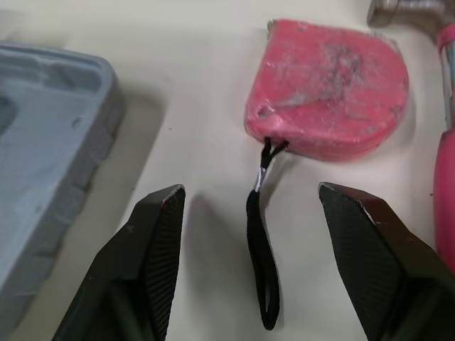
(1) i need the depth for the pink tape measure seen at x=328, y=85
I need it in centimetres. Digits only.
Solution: 11.4
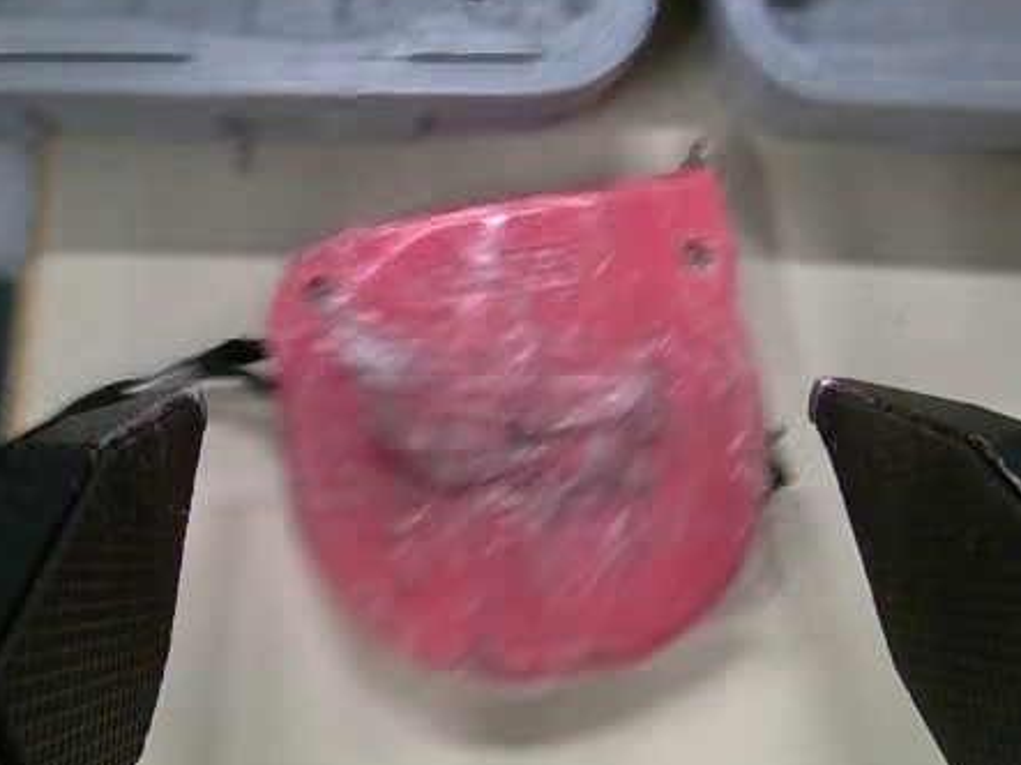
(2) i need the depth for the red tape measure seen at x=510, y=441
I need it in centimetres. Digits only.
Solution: 10.6
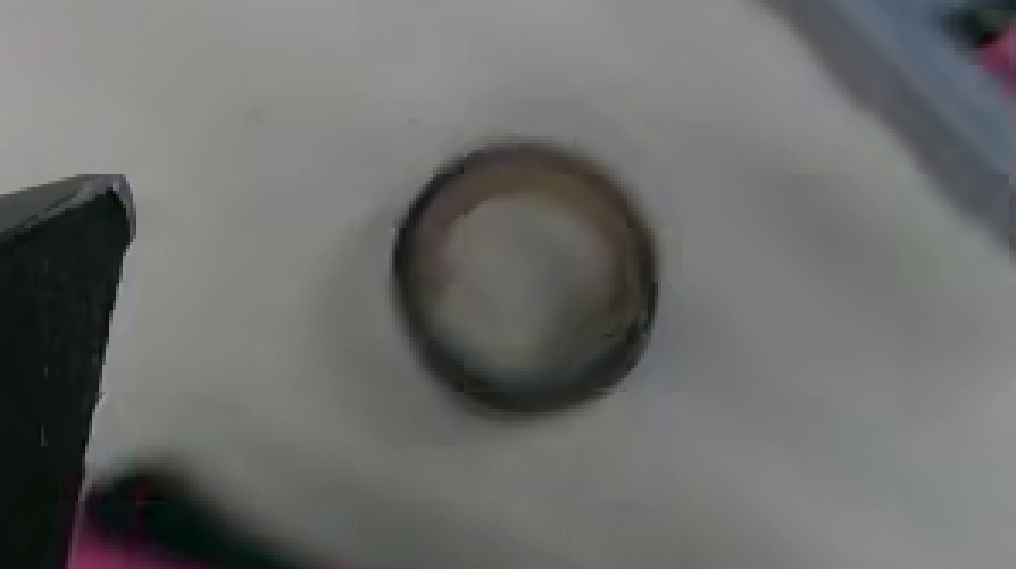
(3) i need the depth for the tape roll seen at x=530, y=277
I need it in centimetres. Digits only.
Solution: 22.0
